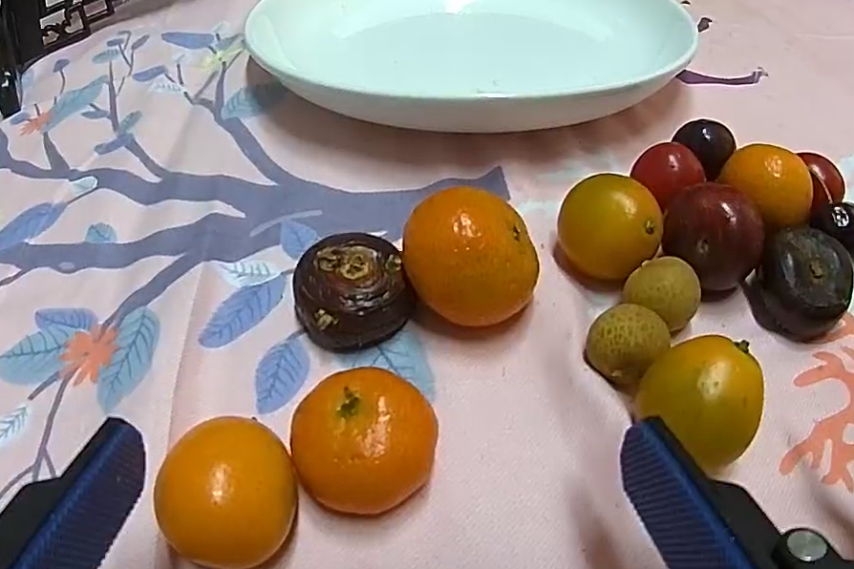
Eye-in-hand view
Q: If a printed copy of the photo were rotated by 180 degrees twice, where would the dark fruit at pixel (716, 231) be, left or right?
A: right
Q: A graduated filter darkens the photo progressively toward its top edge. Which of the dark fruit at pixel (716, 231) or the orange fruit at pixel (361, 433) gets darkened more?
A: the dark fruit
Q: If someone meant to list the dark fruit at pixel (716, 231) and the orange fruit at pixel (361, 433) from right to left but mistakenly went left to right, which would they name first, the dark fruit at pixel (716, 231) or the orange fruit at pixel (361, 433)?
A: the orange fruit
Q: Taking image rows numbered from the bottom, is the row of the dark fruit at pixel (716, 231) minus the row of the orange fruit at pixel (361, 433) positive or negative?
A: positive
